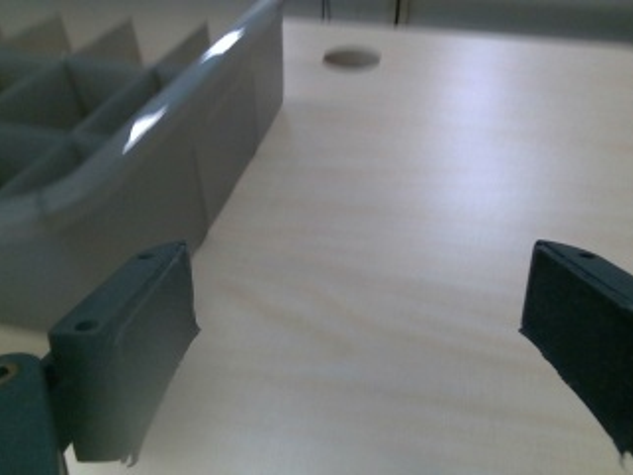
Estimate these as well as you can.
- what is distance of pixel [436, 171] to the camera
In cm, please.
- 24.8 cm
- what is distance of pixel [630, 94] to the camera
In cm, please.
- 30.9 cm
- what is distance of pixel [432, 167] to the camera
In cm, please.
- 25.1 cm
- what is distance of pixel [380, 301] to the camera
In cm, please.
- 18.1 cm
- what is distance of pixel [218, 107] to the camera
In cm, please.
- 19.4 cm
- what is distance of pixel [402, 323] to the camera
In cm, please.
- 17.3 cm
